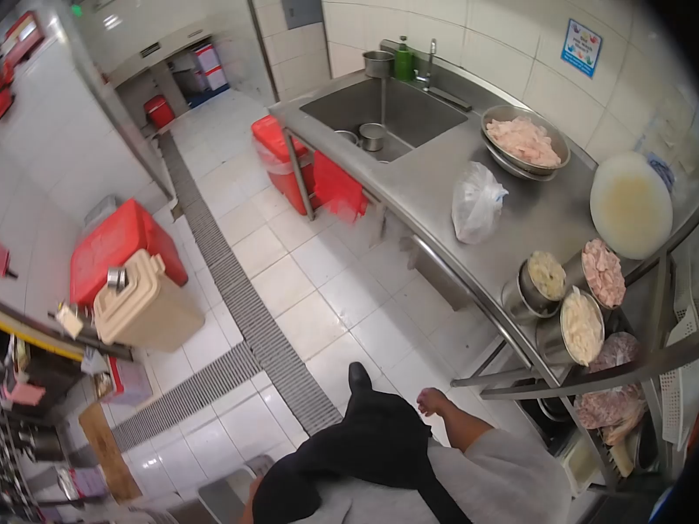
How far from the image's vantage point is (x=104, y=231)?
1.083 metres

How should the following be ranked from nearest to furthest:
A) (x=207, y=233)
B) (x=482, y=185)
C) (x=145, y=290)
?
(x=482, y=185), (x=145, y=290), (x=207, y=233)

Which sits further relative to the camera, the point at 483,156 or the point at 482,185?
the point at 483,156

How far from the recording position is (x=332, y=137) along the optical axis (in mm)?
849

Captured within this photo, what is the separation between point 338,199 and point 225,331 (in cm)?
97.4

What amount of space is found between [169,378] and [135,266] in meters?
0.747

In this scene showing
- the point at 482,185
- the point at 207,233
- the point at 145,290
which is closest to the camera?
the point at 482,185

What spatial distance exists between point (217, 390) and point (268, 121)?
155.0 centimetres

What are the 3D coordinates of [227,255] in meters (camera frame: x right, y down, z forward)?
(-0.770, -0.046, 1.580)

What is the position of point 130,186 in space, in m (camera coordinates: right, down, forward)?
(-1.495, -0.545, 1.349)

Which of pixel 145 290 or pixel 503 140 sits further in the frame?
pixel 145 290

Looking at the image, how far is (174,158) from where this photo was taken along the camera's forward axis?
2042mm

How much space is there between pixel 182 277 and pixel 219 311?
308 mm

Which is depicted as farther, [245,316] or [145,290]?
[245,316]

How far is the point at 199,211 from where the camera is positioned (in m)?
1.762

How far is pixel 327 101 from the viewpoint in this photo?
150.6 centimetres

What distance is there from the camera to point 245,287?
1.498 m

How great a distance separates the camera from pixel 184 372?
1242mm

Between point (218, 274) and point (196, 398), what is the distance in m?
0.770

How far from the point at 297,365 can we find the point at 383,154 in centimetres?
116.3

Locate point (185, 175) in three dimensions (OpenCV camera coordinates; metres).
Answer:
(-1.393, -0.762, 1.916)

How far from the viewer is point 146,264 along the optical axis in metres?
0.946

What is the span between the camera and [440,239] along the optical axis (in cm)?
65.3
